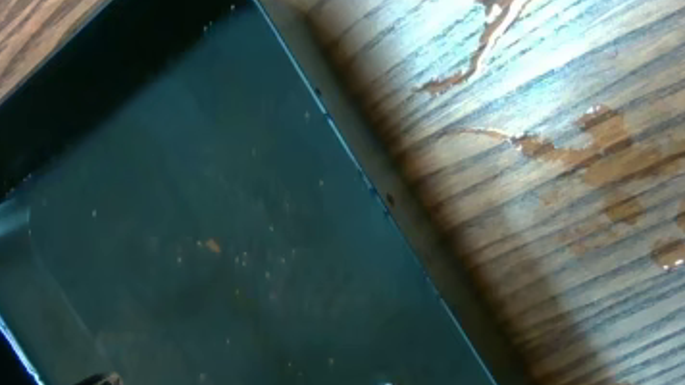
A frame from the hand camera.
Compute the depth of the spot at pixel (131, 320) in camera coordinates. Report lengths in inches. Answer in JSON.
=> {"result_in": 9.3}
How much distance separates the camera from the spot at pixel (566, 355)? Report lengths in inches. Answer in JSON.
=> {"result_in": 7.2}
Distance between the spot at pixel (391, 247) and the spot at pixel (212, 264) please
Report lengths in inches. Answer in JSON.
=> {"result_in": 2.5}
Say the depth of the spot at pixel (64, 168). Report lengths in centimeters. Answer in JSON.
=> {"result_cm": 23.3}
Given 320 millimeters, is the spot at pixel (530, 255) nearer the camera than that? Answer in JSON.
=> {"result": true}
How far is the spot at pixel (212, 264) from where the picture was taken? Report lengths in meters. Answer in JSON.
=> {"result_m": 0.219}
